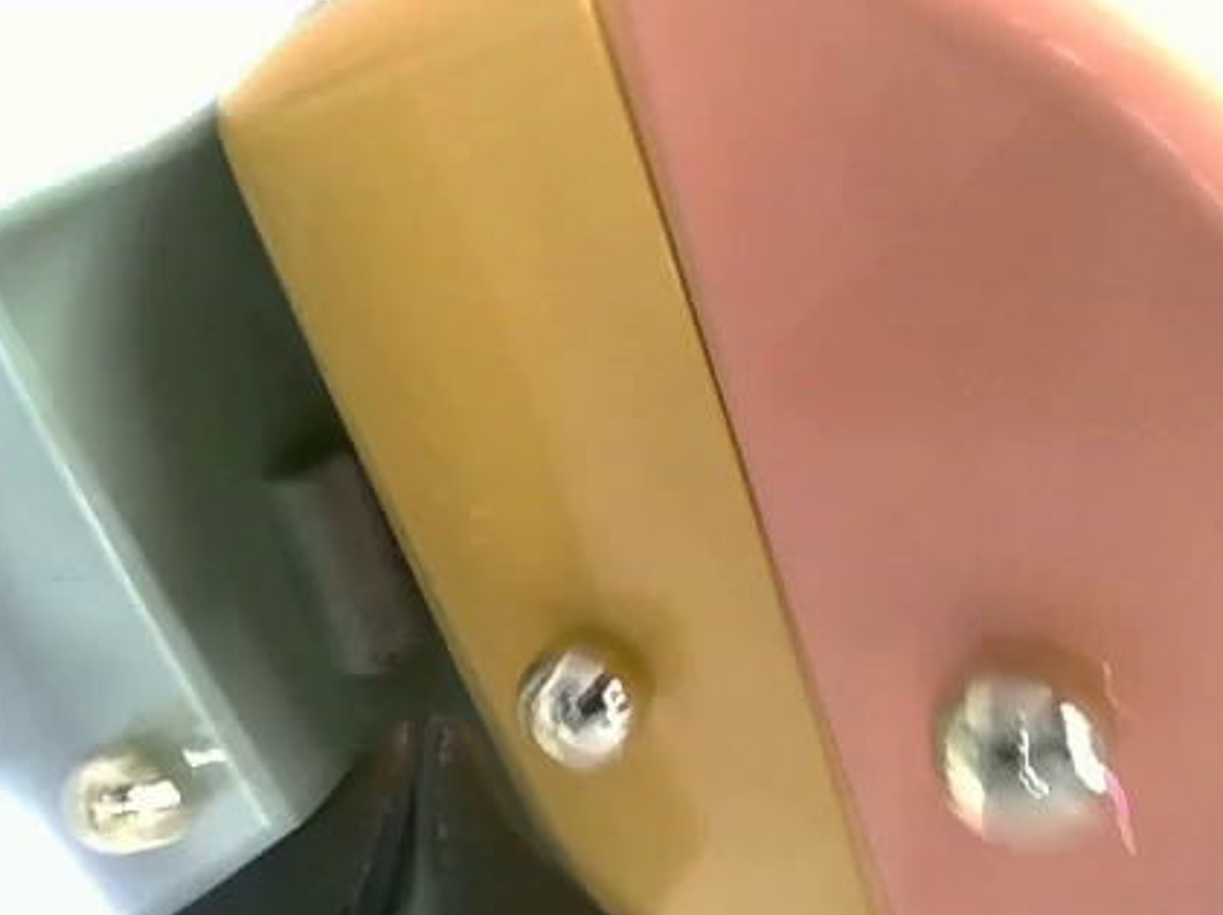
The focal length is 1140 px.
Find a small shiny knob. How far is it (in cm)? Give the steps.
Location: (1024, 750)
Edge pixels: (939, 762), (1102, 762)
Apparent size = 1102 - 939 = 163 px
Physical size ~ 2.2 cm
Depth = focal length * physical size / apparent size = 1140 * 2.2 / 163 = 15.4 cm
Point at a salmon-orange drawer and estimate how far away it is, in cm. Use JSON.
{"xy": [1061, 399], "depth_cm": 12.9}
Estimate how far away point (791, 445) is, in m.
0.152
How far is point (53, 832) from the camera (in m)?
0.276
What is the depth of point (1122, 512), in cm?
13.2
